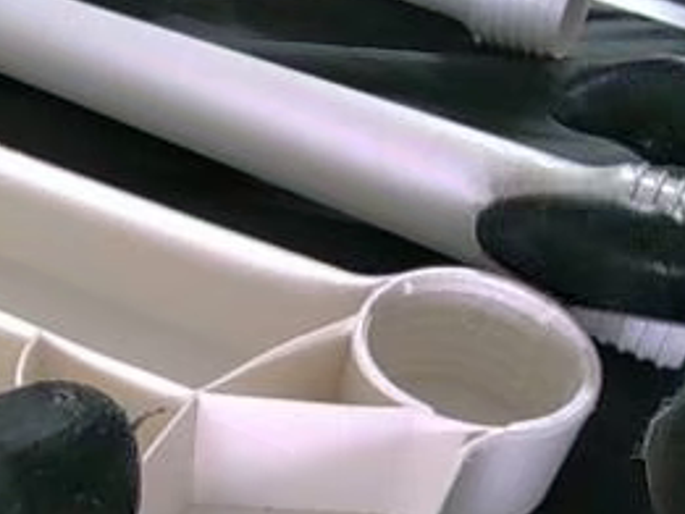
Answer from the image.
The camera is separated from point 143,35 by 38.8 cm.
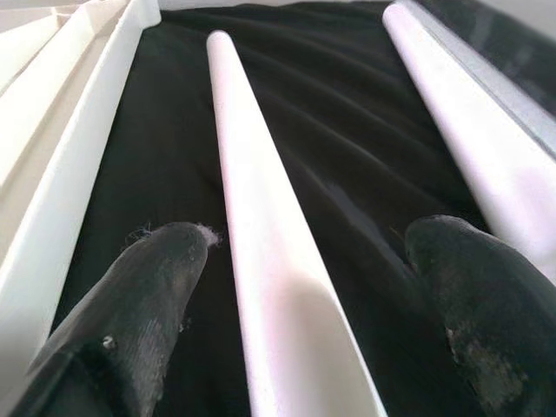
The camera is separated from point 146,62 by 29.9 cm.
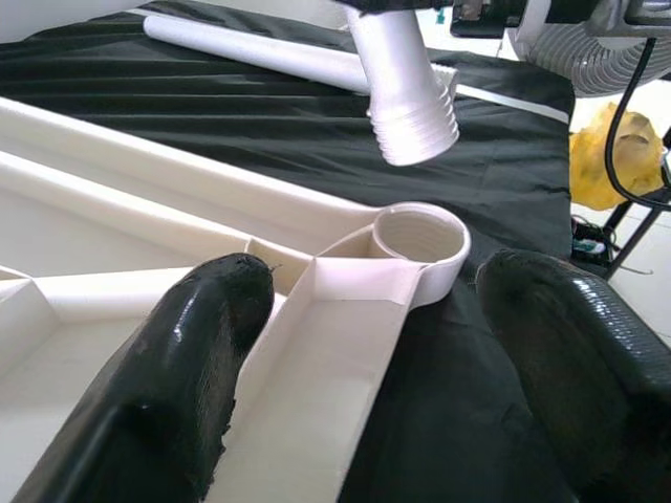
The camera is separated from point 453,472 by 21.0 cm.
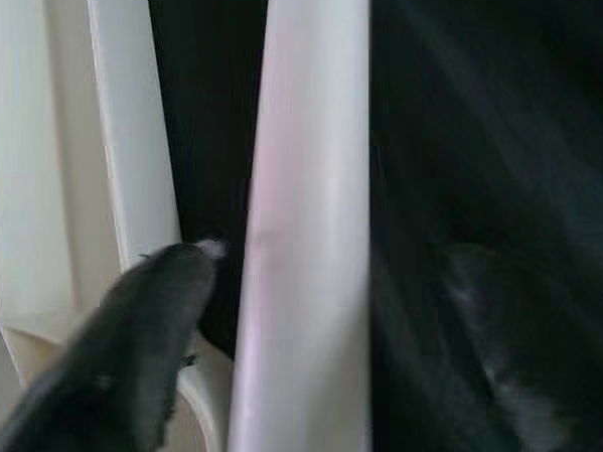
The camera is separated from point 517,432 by 7.0 cm.
